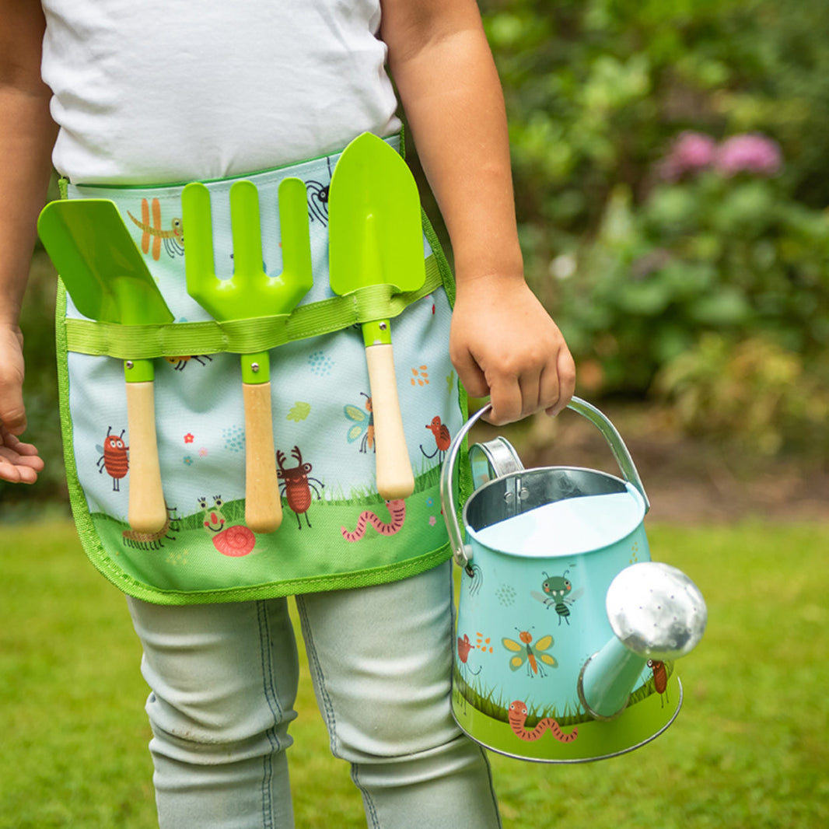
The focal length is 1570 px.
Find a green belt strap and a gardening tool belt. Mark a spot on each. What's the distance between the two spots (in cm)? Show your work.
Green belt strap: at (245, 328), depth ≈ 87.7 cm
Gardening tool belt: at (213, 417), depth ≈ 90.5 cm
Gap across the image ≈ 5.4 cm
Depth gap = 90.5 - 87.7 = 2.8 cm
Total distance = √(gap across the image² + depth gap²) = √(5.4² + 2.8²) = 6.1 cm
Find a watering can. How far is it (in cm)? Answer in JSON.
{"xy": [562, 606], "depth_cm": 83.9}
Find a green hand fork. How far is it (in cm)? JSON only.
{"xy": [251, 305], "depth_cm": 88.1}
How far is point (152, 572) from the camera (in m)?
0.929
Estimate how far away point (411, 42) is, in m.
0.926
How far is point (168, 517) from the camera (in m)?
0.917
